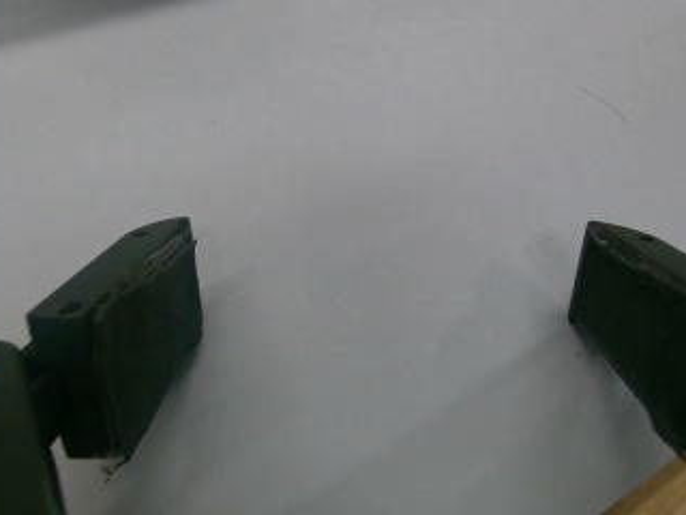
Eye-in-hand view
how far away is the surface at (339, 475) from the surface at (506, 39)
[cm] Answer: Approx. 15.3 centimeters
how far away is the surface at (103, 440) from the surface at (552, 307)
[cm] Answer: Approx. 9.1 centimeters
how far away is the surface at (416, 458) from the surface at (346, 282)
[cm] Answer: Approx. 4.1 centimeters
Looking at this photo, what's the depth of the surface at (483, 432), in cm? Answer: Approx. 9.0 centimeters
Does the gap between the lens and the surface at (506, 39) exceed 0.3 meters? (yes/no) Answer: No
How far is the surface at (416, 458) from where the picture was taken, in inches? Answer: Approx. 3.5 inches
